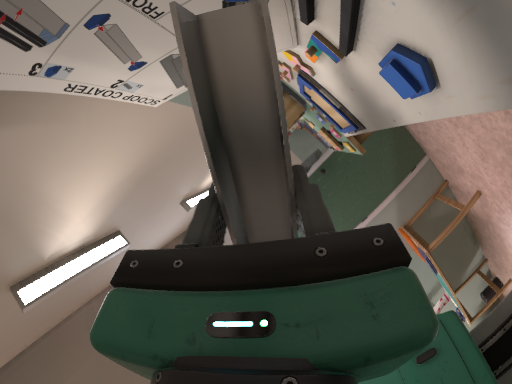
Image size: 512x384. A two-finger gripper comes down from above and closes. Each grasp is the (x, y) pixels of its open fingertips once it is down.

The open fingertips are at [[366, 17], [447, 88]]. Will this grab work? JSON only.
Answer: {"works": false, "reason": "slips"}

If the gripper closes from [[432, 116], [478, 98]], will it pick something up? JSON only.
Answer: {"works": false, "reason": "misses"}

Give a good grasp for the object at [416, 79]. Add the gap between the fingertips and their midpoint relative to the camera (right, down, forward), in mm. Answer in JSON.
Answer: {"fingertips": [[380, 42], [435, 99]], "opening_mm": 72, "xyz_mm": [138, -109, 147]}

